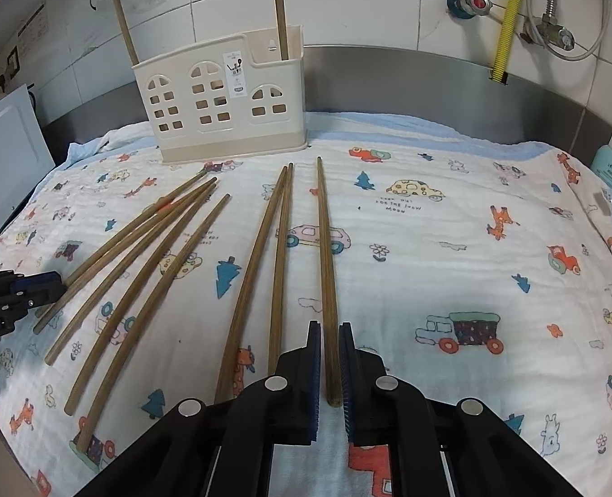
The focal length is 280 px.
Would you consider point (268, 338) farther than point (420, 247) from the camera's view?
No

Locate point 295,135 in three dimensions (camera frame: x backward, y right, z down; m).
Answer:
(-0.296, -0.013, -0.128)

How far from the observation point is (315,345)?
0.10m

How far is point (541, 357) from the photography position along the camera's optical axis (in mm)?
116

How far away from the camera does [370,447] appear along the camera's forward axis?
0.10m

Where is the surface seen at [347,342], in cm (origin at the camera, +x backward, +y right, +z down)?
(-10.4, 1.6, 3.7)

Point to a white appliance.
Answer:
[1,156]

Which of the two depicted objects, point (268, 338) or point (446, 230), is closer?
point (268, 338)

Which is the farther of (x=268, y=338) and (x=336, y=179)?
(x=336, y=179)

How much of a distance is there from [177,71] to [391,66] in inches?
10.56

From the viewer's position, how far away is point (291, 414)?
0.224 feet

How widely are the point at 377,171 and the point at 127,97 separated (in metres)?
0.46

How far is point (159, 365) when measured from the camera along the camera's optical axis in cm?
14.1

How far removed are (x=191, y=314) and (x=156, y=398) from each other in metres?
0.06

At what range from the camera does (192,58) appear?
0.713 feet

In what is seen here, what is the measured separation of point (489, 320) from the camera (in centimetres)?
14.2

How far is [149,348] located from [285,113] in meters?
0.26

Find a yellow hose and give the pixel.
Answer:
[507,13]

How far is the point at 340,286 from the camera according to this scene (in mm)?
173
